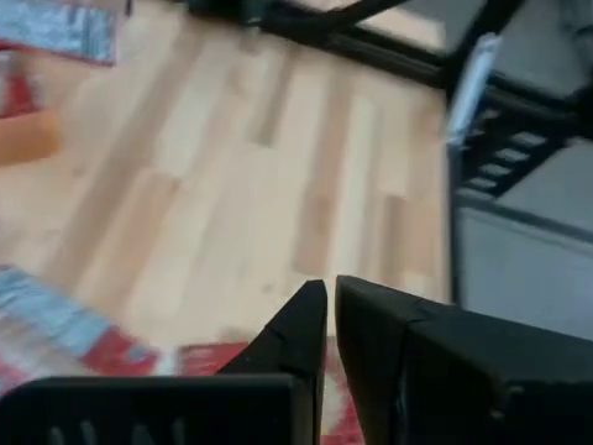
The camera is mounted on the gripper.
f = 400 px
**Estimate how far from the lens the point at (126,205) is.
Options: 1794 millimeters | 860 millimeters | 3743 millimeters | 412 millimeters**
412 millimeters

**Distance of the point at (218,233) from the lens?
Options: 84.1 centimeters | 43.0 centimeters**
43.0 centimeters

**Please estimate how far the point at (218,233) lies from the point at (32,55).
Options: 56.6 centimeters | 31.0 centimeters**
31.0 centimeters

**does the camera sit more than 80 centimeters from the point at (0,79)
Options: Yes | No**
No

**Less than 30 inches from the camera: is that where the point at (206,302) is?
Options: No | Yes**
Yes

